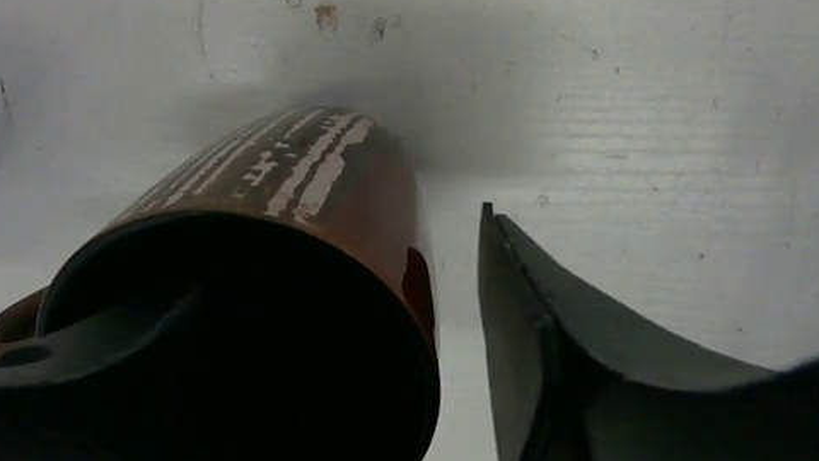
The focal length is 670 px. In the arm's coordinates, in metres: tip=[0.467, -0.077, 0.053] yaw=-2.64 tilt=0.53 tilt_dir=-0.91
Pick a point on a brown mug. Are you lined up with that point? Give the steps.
Brown mug: pixel (292, 217)
Going straight down, the gripper lands at: (393, 188)
Error right in the image: about -0.008 m
Error up in the image: about 0.027 m (measured parallel to the ground, though from here the point appears below the landing spot)
Image right, in the arm's axes = (cos(yaw), sin(yaw)) = (cos(-2.64), sin(-2.64)) = (-0.877, -0.481)
Image up, in the arm's axes = (-sin(yaw), cos(yaw)) = (0.481, -0.877)
Move = error right * image right + error up * image up = -0.008 * (-0.877, -0.481) + 0.027 * (0.481, -0.877) = (0.020, -0.020) m
New position = tip + move = (0.467, -0.077) + (0.020, -0.020) = (0.487, -0.097) m
Distance to move = sqrt(0.020^2 + (-0.020)^2) = 0.028 m
Lined up (within 0.02 m)? 0.028 >= 0.02, so no
